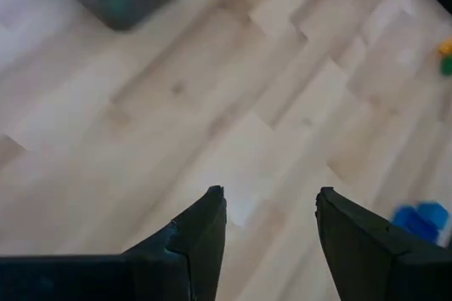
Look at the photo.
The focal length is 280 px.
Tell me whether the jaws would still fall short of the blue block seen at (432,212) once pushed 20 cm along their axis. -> Yep
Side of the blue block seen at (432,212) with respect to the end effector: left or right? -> Right
